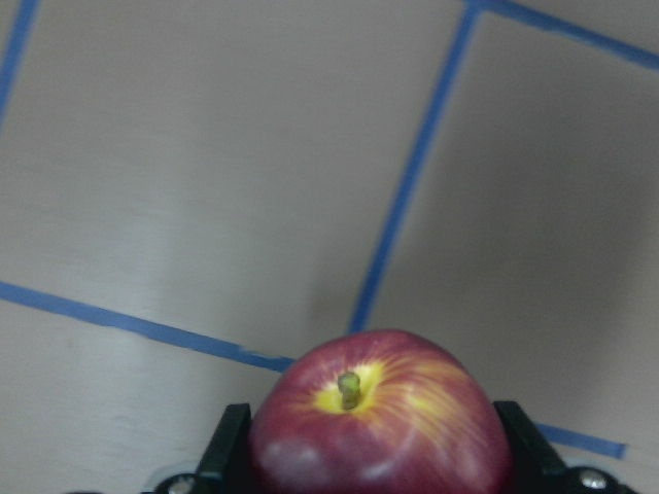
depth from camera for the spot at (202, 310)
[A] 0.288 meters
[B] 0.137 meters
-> [A] 0.288 meters
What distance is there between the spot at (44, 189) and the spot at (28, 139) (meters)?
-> 0.030 meters
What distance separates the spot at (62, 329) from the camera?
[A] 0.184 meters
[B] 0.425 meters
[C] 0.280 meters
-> [C] 0.280 meters
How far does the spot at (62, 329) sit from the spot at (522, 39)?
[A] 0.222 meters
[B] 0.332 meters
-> [B] 0.332 meters
